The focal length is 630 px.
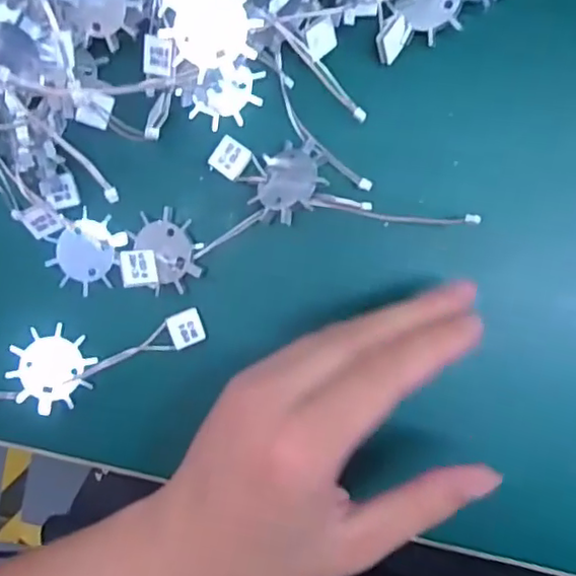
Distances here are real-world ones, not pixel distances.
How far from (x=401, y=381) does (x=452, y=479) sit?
0.04m

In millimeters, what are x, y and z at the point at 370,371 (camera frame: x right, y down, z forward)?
(31, 31, 243)

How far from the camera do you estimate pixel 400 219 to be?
0.978 ft

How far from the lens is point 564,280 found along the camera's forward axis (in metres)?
0.30

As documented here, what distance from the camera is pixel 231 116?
295mm

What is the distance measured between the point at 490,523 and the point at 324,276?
13.6 cm

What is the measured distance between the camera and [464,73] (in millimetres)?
299

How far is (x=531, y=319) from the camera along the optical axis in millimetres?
306

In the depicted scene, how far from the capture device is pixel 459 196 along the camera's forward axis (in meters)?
0.30

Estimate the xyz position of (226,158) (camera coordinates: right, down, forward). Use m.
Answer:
(-0.029, -0.059, 0.289)

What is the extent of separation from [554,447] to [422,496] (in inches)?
3.54

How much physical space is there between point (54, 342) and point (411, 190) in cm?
18.5

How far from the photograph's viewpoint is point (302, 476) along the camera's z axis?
23.4 cm

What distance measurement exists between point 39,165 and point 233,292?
0.11 meters

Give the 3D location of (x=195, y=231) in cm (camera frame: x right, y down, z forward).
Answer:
(-4.4, -2.7, 29.7)

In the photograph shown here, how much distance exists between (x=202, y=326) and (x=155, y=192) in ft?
0.22

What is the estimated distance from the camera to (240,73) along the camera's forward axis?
0.947 feet

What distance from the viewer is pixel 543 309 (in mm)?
305
